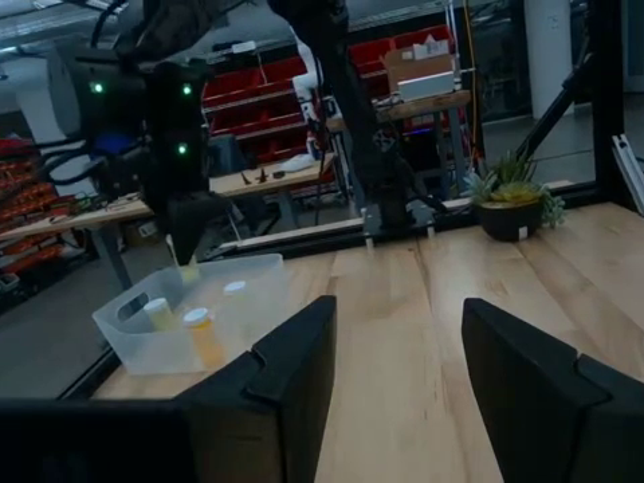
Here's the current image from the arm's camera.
<question>How far left or right of the fingertips is the white cap at pixel (196, 315)?</question>
<answer>left by 19.5 centimeters</answer>
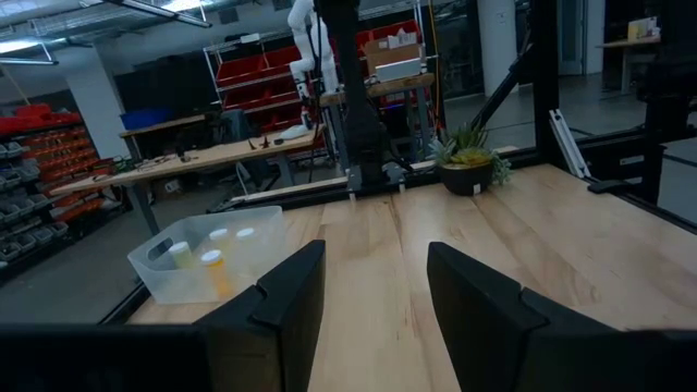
<question>How far left or right of the fingertips is the white cap at pixel (211, 256)?</question>
<answer>left by 19.5 centimeters</answer>
